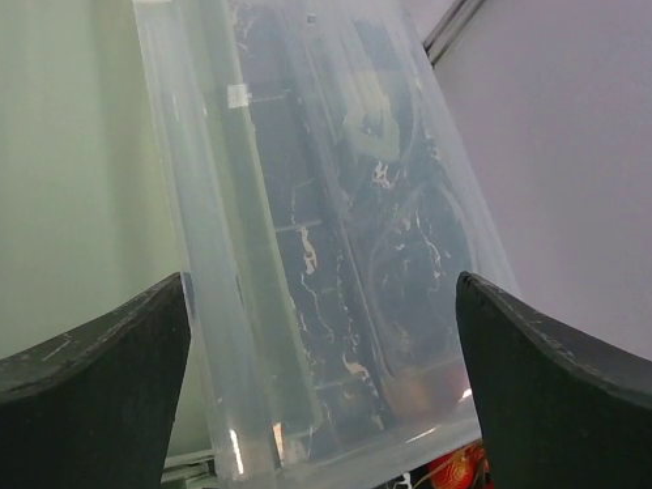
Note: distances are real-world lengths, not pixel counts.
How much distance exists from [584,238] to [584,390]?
536 millimetres

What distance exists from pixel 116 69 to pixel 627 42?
48.3cm

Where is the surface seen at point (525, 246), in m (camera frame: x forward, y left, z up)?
(0.625, -0.245, -0.002)

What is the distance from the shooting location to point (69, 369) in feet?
0.272

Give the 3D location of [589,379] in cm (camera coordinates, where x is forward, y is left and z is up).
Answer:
(7.5, -3.9, -2.0)

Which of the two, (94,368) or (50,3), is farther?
(50,3)

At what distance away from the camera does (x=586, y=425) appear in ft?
0.245

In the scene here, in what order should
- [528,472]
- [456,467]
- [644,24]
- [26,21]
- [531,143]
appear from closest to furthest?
[528,472]
[26,21]
[456,467]
[644,24]
[531,143]

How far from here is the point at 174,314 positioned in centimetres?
13.1

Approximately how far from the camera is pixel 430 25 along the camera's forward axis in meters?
0.737

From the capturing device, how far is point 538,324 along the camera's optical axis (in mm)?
102

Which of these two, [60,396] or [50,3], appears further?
[50,3]

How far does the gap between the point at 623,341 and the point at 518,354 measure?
0.498 meters

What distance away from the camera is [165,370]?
0.124m

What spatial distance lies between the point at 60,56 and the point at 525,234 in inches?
20.88

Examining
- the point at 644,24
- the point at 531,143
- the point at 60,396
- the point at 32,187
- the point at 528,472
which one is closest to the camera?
the point at 60,396

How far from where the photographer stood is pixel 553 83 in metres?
0.581

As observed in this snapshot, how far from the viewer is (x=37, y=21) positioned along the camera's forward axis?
0.284 meters

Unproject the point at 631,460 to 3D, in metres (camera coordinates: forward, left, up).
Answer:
(0.064, -0.038, -0.027)

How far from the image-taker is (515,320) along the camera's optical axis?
0.343 ft

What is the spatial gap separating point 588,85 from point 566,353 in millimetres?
547

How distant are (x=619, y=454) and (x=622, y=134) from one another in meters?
0.534

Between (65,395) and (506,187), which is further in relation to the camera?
(506,187)
